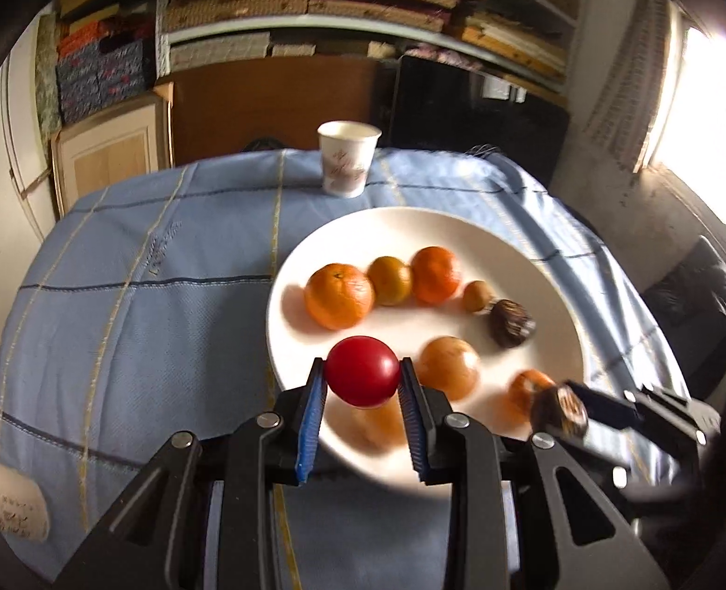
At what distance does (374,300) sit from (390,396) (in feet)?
0.37

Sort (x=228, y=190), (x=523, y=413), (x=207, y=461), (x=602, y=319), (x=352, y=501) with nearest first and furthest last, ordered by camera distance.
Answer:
(x=207, y=461)
(x=352, y=501)
(x=523, y=413)
(x=602, y=319)
(x=228, y=190)

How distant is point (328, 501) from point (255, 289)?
6.90 inches

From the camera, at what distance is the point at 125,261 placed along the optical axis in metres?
0.23

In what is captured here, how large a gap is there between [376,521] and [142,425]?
0.548 feet

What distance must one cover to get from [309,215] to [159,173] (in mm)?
300

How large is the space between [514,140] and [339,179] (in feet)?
4.00

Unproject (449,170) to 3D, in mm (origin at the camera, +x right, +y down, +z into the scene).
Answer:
(152, -217, 453)

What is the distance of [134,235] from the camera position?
261 millimetres

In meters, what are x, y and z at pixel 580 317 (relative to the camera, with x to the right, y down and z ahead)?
(0.255, 0.026, 0.266)

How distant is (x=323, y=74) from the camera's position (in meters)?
0.85

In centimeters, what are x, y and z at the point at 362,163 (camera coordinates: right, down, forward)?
(0.0, -15.8, 32.1)

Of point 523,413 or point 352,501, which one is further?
point 523,413

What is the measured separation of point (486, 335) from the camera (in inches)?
8.89

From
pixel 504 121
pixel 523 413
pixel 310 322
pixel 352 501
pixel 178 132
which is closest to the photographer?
pixel 352 501

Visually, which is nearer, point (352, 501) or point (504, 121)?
point (352, 501)

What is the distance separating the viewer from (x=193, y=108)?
2.581 ft

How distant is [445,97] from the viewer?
91.7 cm

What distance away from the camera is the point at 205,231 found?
0.910 ft

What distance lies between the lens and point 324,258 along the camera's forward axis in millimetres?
234

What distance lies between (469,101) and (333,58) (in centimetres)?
57.6

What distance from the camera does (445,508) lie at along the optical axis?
0.14 metres

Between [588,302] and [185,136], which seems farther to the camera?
[185,136]
